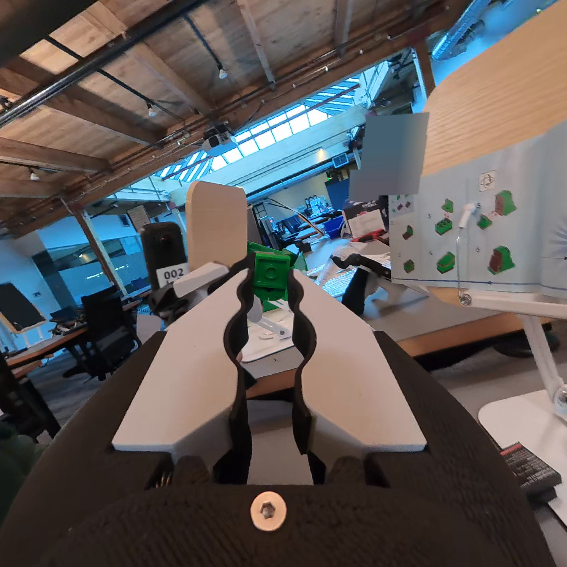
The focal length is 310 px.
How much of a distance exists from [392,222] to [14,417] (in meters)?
0.92

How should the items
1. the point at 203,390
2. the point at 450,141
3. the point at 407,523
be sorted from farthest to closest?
1. the point at 450,141
2. the point at 203,390
3. the point at 407,523

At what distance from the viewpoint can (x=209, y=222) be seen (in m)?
0.56

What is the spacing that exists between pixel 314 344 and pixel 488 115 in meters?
0.32

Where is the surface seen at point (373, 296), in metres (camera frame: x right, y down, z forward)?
(0.199, 0.032, 0.691)

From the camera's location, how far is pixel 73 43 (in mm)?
3228

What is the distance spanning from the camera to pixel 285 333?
1.981 ft

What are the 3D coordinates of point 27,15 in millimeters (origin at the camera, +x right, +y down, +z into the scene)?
(-1358, -1407, 1640)

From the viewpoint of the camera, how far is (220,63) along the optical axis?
4.69 meters

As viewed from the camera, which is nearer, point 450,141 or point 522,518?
point 522,518

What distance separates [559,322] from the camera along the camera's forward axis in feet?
1.62

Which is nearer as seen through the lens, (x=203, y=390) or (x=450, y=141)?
(x=203, y=390)

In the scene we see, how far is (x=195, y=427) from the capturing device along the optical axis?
65 millimetres

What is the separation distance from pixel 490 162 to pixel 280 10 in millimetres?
5106

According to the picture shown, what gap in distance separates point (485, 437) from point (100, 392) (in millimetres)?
89

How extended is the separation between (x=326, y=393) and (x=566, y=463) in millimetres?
355

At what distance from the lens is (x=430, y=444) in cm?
6.3

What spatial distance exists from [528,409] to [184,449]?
0.43 meters

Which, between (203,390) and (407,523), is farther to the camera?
(203,390)

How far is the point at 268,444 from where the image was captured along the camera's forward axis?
45.3cm

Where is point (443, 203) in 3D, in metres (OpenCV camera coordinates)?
(0.172, -0.085, 0.345)

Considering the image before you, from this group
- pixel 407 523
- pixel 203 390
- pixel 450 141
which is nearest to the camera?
pixel 407 523

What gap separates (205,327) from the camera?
0.313 feet
